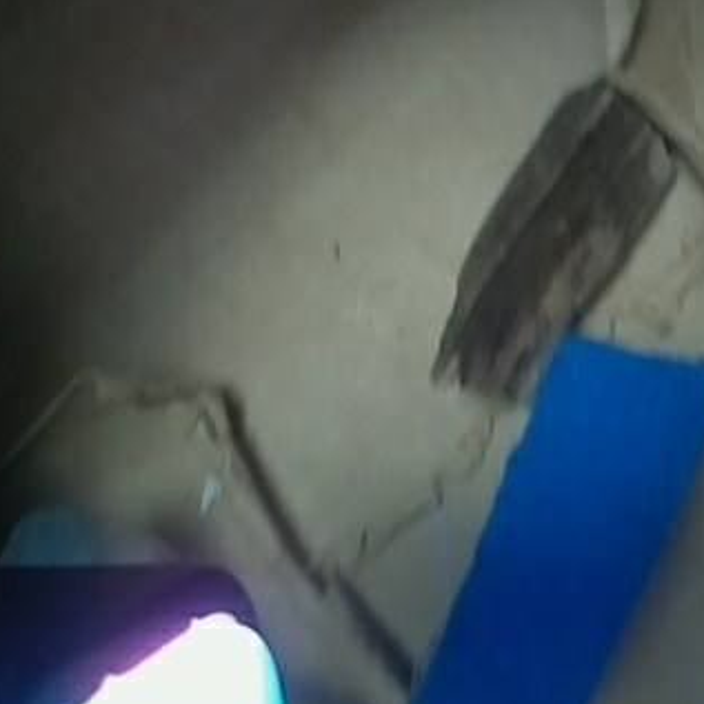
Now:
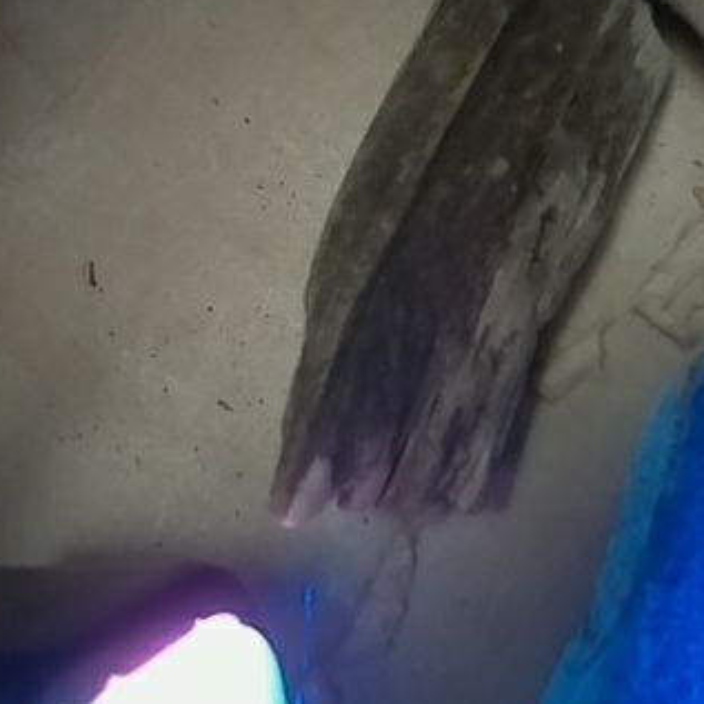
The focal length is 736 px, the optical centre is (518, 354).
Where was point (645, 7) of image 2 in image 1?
[660, 140]
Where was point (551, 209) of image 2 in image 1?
[589, 251]
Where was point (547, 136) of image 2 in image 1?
[591, 212]
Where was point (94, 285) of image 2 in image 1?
[337, 257]
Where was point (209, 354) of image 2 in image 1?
[396, 302]
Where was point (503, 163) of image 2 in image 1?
[565, 224]
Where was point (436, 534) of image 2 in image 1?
[504, 417]
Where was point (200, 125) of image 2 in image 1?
[406, 176]
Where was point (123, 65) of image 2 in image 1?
[366, 136]
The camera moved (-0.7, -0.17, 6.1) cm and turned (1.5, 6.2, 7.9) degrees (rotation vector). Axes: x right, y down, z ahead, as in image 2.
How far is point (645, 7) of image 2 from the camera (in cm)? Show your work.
In image 1: (660, 140)
Lens distortion: small
Without the rotation = (660, 140) rotated by (-1.5, -6.2, -7.9) degrees = (550, 152)
Shift in y = 152 - 7 = 145 px
Pixels from centre = 152 - 354 = -202 px
Depth = (focal length * move down - pixels from centre * move ahead) / shift = (736 * (-0.17) - (-202) * 6.1) / 145 = (-125.12 - (-1232.2)) / 145 = 1107.08 / 145 = 7.6 cm
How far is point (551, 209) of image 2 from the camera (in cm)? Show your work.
In image 1: (589, 251)
Lens distortion: small
Without the rotation = (589, 251) rotated by (-1.5, -6.2, -7.9) degrees = (496, 268)
Shift in y = 268 - 209 = 59 px
Pixels from centre = 268 - 354 = -86 px
Depth = (focal length * move down - pixels from centre * move ahead) / shift = (736 * (-0.17) - (-86) * 6.1) / 59 = (-125.12 - (-524.6)) / 59 = 399.48 / 59 = 6.8 cm
